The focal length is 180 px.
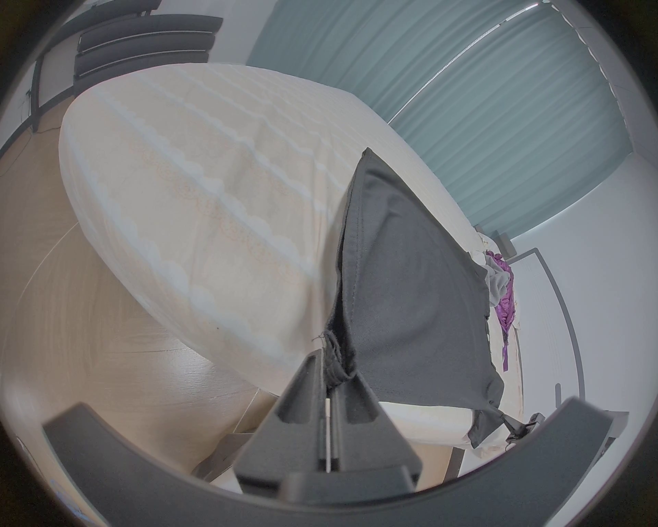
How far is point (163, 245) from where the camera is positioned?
10.2cm

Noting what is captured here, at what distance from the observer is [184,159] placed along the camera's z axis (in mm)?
126

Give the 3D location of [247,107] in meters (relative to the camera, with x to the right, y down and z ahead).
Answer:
(-0.131, -0.253, 0.215)

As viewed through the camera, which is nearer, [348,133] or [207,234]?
[207,234]

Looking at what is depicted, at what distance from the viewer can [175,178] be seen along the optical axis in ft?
0.382

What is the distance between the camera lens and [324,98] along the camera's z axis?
0.477 m

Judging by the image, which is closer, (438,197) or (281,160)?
(281,160)

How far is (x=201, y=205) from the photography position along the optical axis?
0.124 metres

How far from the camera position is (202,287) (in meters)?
0.111

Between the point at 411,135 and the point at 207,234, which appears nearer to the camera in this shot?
the point at 207,234

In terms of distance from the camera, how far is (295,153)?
226 mm

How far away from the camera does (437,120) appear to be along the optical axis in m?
1.055

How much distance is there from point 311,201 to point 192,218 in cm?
12.7

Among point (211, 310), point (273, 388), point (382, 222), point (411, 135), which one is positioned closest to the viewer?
point (211, 310)

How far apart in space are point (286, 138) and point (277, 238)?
182 mm

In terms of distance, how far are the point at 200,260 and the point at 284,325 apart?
0.080m

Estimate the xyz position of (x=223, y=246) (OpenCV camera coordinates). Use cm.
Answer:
(-8.1, -1.3, 12.6)

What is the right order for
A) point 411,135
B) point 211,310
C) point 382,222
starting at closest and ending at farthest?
point 211,310
point 382,222
point 411,135

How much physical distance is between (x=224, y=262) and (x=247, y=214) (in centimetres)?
4.9

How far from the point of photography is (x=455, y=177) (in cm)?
130.6

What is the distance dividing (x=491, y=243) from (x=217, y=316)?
1.764 meters

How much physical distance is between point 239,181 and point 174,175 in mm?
62

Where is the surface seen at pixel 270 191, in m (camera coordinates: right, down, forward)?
(-0.060, -0.074, 0.172)
